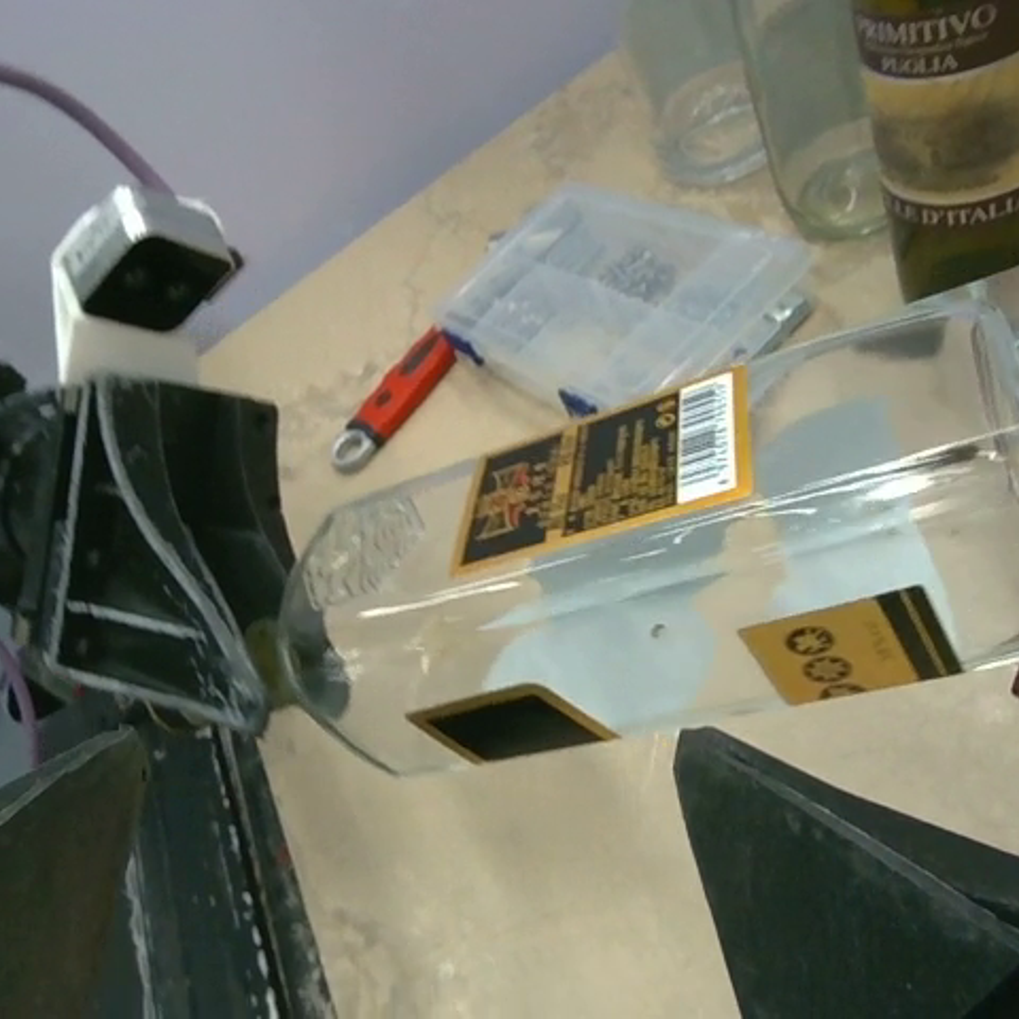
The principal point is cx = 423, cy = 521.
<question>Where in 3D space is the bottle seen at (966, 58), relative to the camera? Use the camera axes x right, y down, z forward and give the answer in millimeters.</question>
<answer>199, -170, 334</answer>
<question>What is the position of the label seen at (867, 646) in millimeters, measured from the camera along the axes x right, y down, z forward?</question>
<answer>92, 26, 190</answer>
